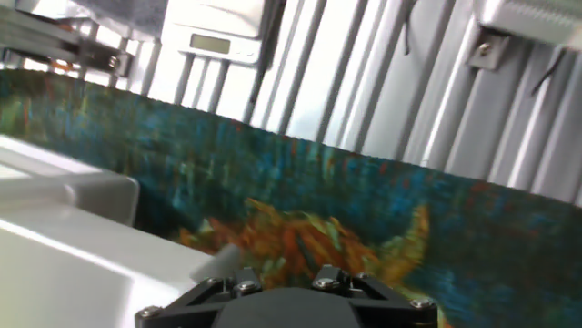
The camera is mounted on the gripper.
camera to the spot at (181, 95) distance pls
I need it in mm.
446
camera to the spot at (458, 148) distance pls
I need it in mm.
395
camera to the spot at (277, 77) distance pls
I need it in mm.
426
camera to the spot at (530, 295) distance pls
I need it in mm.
382
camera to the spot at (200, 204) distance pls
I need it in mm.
441
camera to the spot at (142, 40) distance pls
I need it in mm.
452
